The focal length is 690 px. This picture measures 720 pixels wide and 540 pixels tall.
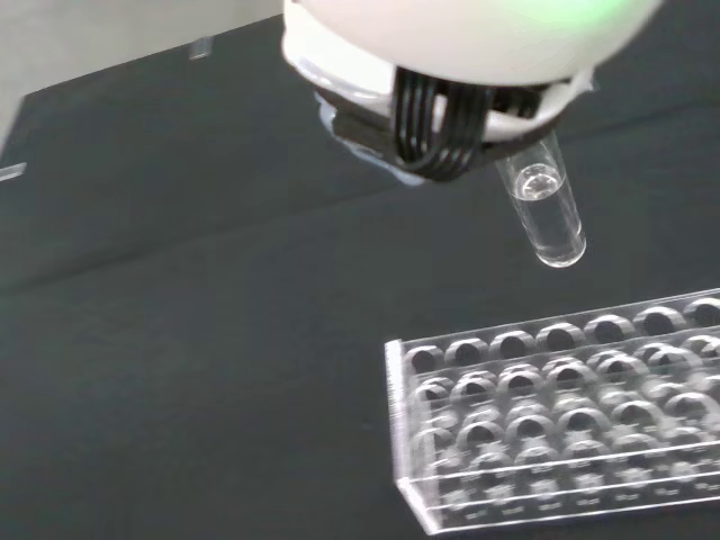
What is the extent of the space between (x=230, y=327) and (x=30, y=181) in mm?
341

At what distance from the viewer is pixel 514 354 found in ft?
1.36

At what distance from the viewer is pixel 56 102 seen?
801 millimetres

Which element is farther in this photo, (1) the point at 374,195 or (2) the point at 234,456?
(1) the point at 374,195

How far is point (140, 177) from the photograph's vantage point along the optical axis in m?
0.67

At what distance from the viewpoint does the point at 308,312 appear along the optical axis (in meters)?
0.50

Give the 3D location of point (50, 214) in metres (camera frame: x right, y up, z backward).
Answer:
(-0.301, 0.055, -0.667)

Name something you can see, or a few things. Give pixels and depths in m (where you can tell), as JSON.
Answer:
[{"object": "rack", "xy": [563, 406], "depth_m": 0.399}, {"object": "tube", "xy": [542, 209]}]

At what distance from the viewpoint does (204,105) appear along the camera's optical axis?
71.4cm

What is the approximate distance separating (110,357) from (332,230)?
196 mm

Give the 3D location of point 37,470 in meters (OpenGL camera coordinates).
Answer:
(-0.226, -0.139, -0.482)

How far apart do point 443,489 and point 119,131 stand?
527 millimetres

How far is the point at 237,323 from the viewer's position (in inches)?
20.26

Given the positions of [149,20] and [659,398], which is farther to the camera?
[149,20]

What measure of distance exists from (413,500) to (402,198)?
26.7 centimetres

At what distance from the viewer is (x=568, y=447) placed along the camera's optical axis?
385mm

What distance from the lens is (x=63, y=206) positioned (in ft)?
2.20

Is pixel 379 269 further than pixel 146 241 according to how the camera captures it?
No
